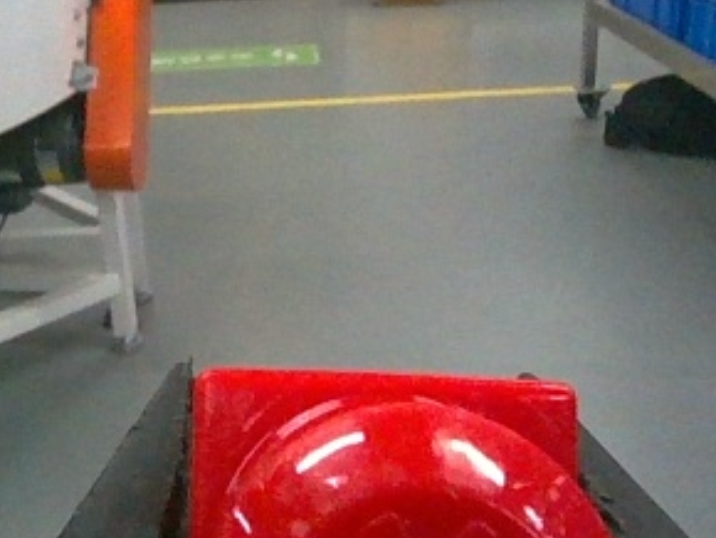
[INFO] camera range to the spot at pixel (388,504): 6.6 cm
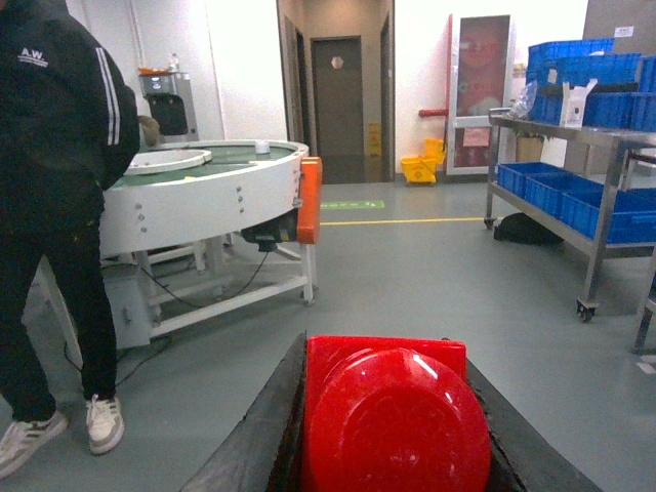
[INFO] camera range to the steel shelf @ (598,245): 191.5 cm
